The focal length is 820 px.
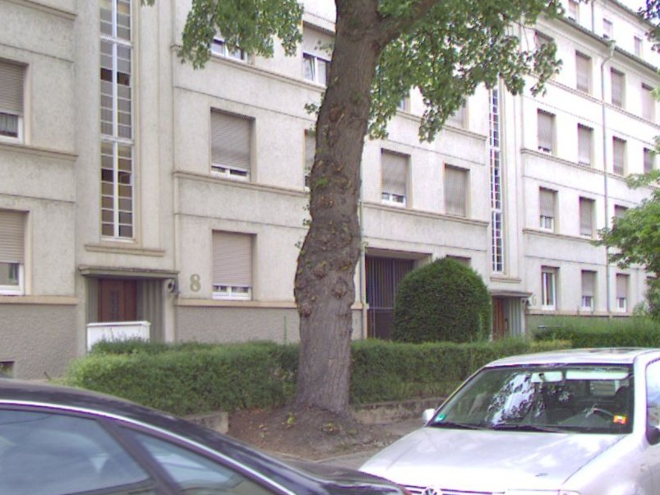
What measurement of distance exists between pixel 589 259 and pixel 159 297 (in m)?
22.9

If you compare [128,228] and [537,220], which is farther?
[537,220]

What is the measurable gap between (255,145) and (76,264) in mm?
6505

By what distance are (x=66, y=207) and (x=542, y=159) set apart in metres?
22.1

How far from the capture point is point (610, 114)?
39.1 meters

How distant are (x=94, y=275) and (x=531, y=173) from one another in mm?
20516

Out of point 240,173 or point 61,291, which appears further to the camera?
point 240,173

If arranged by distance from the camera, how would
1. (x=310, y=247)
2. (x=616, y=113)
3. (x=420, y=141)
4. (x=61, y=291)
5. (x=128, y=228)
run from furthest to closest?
(x=616, y=113) > (x=420, y=141) > (x=128, y=228) > (x=61, y=291) > (x=310, y=247)

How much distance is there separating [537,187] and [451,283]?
17.0 meters

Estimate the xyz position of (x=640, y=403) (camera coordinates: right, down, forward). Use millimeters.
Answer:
(1813, 905, 5240)

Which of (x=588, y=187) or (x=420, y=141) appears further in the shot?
(x=588, y=187)

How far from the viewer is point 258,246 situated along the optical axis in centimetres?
2145

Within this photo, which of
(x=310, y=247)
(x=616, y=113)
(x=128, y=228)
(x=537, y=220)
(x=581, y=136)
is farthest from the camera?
(x=616, y=113)

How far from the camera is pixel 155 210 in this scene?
19.0 meters

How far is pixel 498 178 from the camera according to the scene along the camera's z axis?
32.3m

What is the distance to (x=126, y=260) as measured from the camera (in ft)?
59.7

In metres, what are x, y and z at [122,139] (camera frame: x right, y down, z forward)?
(-4.85, -2.46, 18.80)

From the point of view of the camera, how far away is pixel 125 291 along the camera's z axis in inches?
735

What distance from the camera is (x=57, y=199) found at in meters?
16.7

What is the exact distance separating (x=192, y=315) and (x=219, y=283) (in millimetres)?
1782

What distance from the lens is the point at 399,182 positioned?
88.1ft

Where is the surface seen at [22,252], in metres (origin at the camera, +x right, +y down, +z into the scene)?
(-6.36, 0.05, 16.17)

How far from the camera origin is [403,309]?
18.2 m
